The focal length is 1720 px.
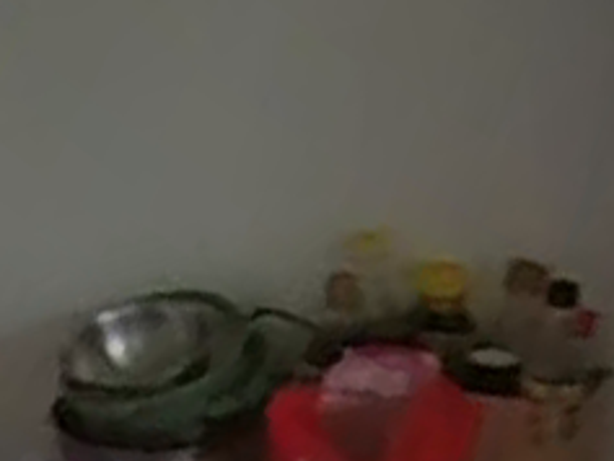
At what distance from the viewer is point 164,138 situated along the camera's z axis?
1.74 m

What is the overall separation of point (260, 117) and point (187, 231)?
19.9 centimetres

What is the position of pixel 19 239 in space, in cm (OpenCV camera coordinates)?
(-31.1, 1.0, 186.5)

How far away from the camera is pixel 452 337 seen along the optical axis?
1715mm

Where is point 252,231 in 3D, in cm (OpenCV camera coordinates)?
(-5.7, 0.1, 180.8)

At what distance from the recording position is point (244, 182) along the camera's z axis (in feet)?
5.73

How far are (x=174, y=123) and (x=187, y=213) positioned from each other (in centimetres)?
12.4

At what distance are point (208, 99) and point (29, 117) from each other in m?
0.21

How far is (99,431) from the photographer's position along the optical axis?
5.324 feet

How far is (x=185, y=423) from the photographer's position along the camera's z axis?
1.61 m

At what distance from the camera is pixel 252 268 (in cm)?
185.4

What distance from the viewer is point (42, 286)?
1.90 m

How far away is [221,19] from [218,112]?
0.10 meters

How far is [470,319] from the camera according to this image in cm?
171.0

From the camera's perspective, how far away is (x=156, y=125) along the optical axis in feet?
5.69

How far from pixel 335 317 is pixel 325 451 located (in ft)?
0.76

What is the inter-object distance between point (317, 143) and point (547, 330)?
29.5cm

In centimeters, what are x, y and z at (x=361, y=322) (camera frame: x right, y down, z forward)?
(5.5, 9.3, 173.0)
